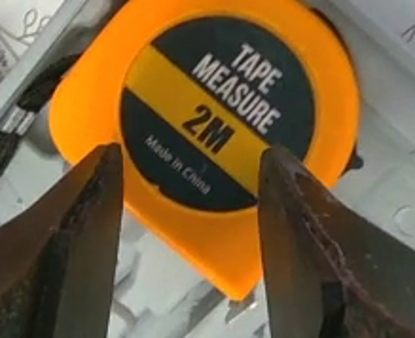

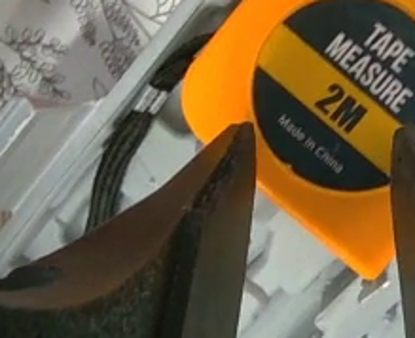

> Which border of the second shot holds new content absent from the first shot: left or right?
left
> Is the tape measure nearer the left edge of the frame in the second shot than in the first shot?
no
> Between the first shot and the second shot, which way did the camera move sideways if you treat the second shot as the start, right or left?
right
